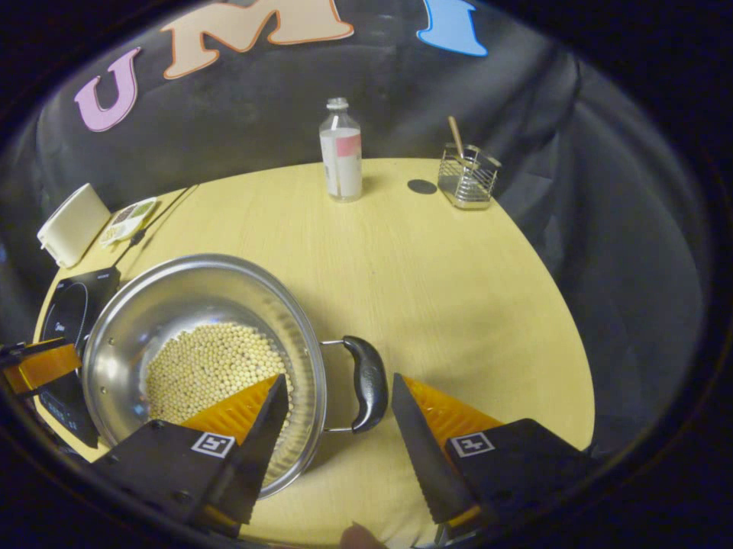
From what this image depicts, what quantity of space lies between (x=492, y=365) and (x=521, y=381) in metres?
0.046

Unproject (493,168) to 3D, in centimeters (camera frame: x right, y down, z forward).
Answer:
(20.5, -18.9, 31.7)

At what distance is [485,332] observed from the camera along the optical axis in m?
0.241

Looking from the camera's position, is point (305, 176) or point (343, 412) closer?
point (343, 412)

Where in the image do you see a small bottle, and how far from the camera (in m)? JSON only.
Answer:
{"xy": [341, 152], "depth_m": 0.308}

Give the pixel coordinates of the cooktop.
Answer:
[70,313]

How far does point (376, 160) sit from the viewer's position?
19.42 inches

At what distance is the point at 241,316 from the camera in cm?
23.2

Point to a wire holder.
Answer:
[467,175]

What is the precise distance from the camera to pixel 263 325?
22.7cm

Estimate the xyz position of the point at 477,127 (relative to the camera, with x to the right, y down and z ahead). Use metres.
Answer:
(0.261, -0.374, 0.415)

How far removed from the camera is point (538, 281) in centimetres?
28.4

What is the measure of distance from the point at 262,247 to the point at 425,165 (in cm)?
40.0

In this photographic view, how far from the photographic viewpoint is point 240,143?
405 mm

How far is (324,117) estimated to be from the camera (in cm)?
39.2

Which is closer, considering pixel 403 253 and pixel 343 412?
pixel 343 412

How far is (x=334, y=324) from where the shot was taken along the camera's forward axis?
0.811 feet

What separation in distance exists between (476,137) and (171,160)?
28.08 inches

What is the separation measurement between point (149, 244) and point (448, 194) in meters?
0.566

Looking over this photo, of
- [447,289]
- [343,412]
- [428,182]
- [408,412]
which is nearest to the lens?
[408,412]

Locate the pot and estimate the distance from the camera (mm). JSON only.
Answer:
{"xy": [188, 305], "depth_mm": 218}
